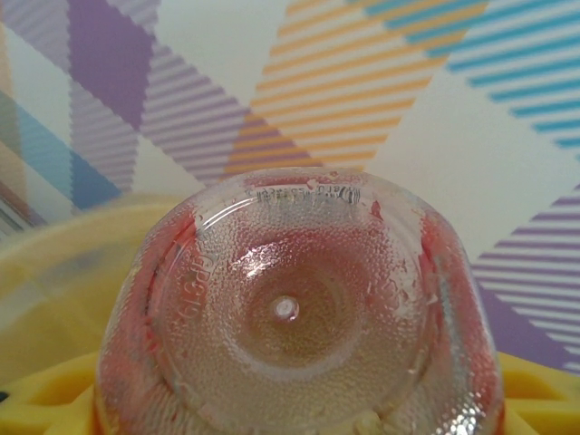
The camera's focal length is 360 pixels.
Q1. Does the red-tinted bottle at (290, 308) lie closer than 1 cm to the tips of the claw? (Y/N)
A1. N

